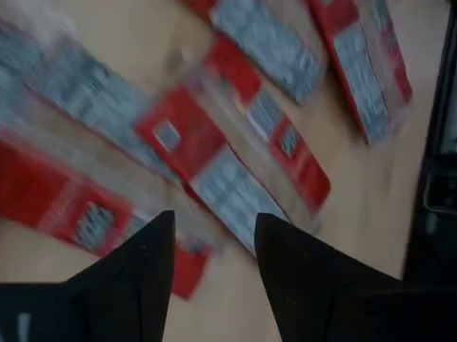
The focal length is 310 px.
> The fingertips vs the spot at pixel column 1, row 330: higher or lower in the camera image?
higher
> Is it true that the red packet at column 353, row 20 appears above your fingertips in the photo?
yes
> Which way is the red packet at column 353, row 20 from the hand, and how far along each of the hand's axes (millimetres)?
right 128 / up 90 / forward 195
